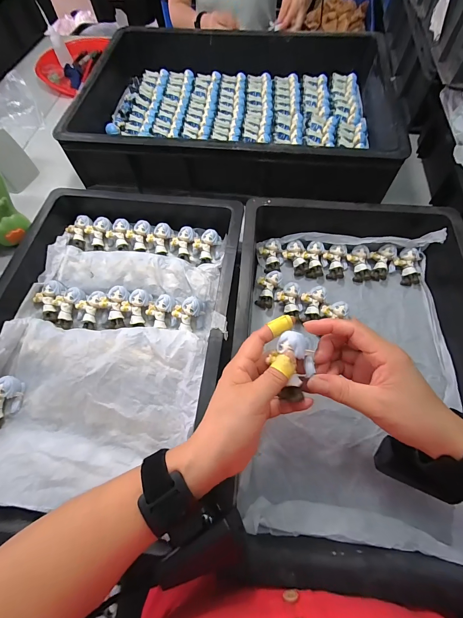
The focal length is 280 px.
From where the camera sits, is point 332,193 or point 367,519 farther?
point 332,193

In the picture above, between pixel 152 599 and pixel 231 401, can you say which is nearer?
pixel 231 401

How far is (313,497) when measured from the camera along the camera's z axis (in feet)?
1.074

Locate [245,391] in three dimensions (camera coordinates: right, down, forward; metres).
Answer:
(0.011, 0.065, 0.223)

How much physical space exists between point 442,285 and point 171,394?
1.376 feet

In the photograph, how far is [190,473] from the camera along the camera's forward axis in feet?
0.674

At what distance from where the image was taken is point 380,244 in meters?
0.463

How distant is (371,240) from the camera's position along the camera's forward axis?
0.445 m

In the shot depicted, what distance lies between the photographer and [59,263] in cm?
42.3

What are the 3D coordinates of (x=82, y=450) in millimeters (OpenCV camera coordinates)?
(-175, 166, 330)

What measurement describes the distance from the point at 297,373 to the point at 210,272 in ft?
0.659

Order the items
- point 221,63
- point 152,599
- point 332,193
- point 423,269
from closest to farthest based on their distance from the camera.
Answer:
point 152,599 < point 423,269 < point 332,193 < point 221,63

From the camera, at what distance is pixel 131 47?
624mm

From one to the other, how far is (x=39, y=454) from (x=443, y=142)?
0.796m

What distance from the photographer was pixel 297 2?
27.02 inches

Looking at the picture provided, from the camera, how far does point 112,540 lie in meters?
0.199

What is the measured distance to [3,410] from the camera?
357mm

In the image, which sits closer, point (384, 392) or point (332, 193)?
point (384, 392)

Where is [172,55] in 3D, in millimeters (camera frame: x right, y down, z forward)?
(-136, -586, 650)

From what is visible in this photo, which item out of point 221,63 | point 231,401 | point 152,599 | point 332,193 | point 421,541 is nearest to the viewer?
point 231,401

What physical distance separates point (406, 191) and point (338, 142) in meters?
0.175

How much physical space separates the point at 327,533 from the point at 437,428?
16.6cm

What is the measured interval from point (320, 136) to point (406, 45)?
385 mm
